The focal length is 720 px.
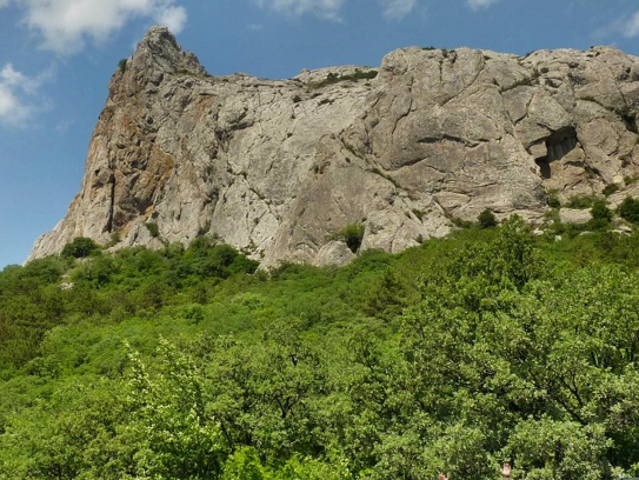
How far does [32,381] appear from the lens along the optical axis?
68.7 metres

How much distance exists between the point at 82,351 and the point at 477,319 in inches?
2357

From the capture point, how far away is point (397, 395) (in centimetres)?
2040

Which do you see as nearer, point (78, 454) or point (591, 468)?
point (591, 468)

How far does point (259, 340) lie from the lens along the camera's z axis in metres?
41.7

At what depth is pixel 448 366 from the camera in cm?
1850

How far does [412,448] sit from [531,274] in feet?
48.8

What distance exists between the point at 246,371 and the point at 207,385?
3.10 metres

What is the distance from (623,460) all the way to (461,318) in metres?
5.04

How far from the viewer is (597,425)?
51.3 feet

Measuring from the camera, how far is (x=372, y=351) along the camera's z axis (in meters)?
25.2

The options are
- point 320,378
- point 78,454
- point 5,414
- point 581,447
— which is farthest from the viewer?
point 5,414

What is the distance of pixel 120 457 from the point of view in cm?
3283

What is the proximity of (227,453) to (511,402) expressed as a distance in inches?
466

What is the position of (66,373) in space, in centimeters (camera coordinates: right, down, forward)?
(-2354, 1247, 6663)

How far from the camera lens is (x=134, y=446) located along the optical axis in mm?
27269

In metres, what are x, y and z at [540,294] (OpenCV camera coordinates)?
(6.36, 1.59, 21.14)

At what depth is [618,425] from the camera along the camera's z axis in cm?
1667

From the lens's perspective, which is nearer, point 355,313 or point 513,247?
point 513,247

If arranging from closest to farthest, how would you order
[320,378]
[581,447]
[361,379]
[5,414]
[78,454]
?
[581,447]
[361,379]
[320,378]
[78,454]
[5,414]

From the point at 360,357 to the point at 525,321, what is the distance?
7.89 metres

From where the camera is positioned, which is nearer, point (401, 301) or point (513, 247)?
point (513, 247)

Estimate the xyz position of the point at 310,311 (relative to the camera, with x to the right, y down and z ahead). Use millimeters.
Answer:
(-926, 6773, 68413)
